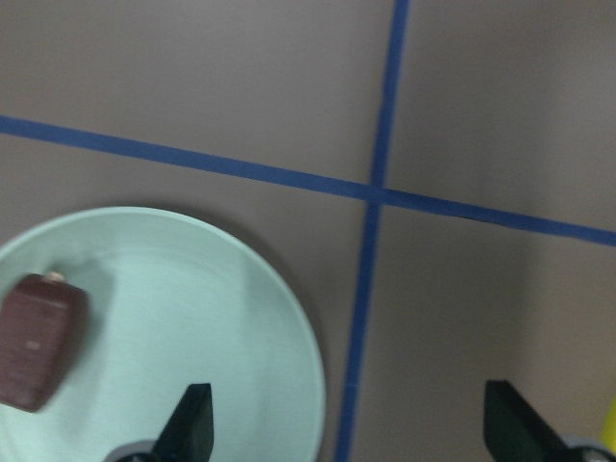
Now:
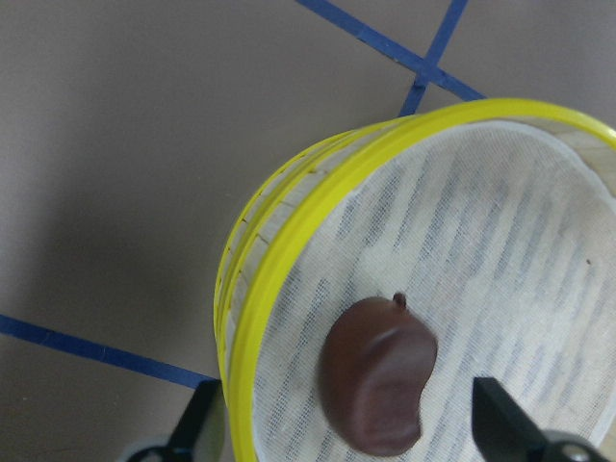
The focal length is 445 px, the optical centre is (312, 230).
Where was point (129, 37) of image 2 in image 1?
[465, 321]
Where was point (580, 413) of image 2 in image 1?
out of view
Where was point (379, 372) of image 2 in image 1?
out of view
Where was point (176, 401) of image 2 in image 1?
out of view
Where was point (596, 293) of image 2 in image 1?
out of view
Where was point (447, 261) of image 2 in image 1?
out of view
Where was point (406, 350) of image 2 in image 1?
out of view
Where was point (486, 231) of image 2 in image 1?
out of view
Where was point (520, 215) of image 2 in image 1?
out of view
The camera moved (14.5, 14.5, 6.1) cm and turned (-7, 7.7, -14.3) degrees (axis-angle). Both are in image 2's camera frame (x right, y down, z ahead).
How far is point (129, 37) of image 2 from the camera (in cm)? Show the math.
In image 1: (465, 321)
Lens distortion: small
Without the rotation = (465, 321) rotated by (7, -7.7, 14.3) degrees = (380, 290)
Parallax in y = 290 - 37 = 253 px
Pixels from centre = 290 - 230 = 60 px
Depth = (focal length × move down - pixels from centre × move ahead) / parallax = (445 × 14.5 - 60 × 6.1) / 253 = (6452.5 - 366) / 253 = 6086.5 / 253 = 24.1 cm
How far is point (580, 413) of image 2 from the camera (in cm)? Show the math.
In image 1: out of view, so can't triangulate
Estimated depth ≈ 24.0 cm
